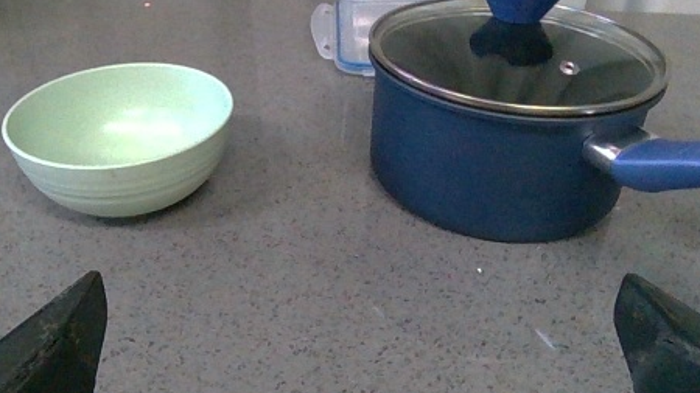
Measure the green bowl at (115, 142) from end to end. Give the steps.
Physical size ≈ 12.2 cm
Edge pixels: (5, 140), (226, 140)
Apparent size = 226 − 5 = 221 px
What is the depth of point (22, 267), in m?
0.334
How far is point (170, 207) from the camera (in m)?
0.380
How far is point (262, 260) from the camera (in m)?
0.339
